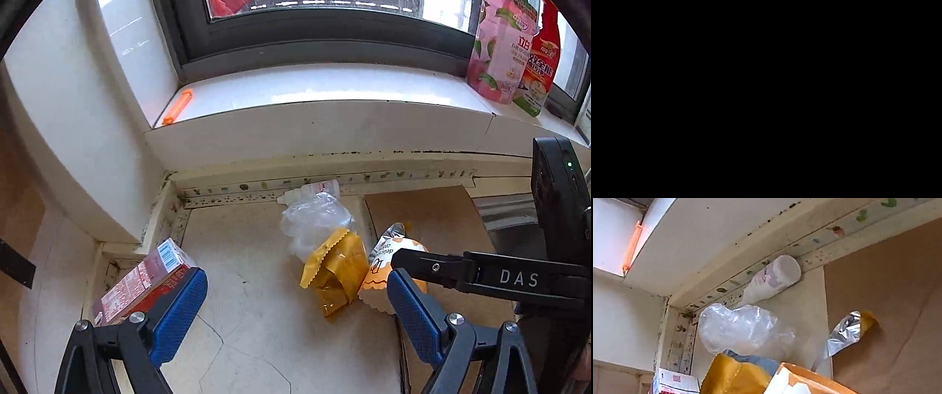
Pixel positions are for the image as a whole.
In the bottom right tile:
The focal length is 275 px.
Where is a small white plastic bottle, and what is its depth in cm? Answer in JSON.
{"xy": [773, 275], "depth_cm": 19.5}
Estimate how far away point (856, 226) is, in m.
0.175
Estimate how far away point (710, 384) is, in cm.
15.9
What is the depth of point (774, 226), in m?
0.187
